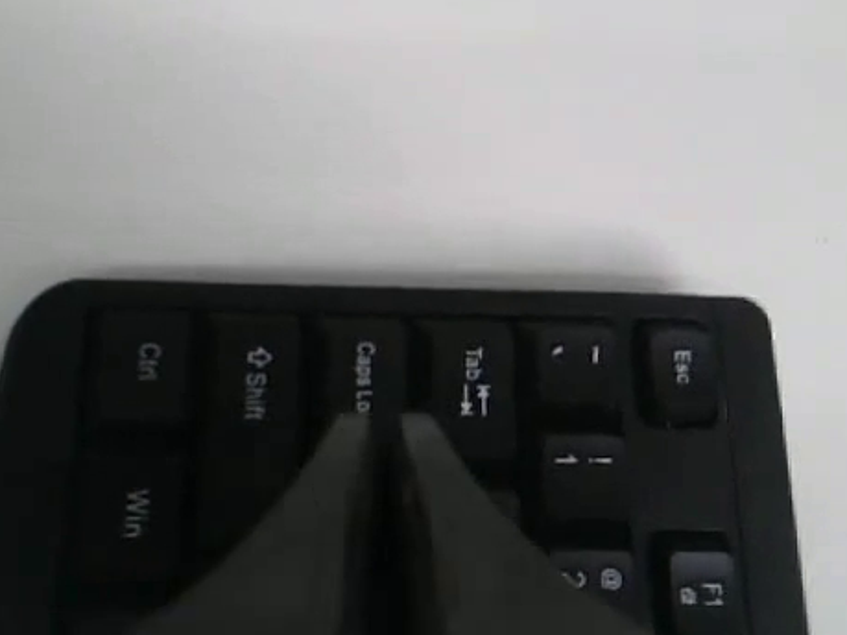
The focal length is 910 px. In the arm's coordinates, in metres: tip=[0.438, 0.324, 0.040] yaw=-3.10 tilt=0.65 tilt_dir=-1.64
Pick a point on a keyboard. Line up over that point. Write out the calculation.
Keyboard: at (161, 410)
Going straight down, the gripper lands at: (348, 531)
Offset right in the picture ≈ -0.034 m
Offset up in the picture ≈ 0.018 m
Picture right, in the arm's axes = (cos(yaw), sin(yaw)) = (cos(-3.10), sin(-3.10)) = (-0.999, -0.042)
Picture up, in the arm's axes = (-sin(yaw), cos(yaw)) = (0.042, -0.999)
Move = offset right × picture right + offset up × picture up = -0.034 × (-0.999, -0.042) + 0.018 × (0.042, -0.999) = (0.035, -0.017) m
Target = tip + move = (0.438, 0.324) + (0.035, -0.017) = (0.473, 0.307) m
Distance to move = √(0.035² + (-0.017)²) = 0.039 m
Lined up to begin with (within 0.02 m)? 0.039 ≥ 0.02, so no
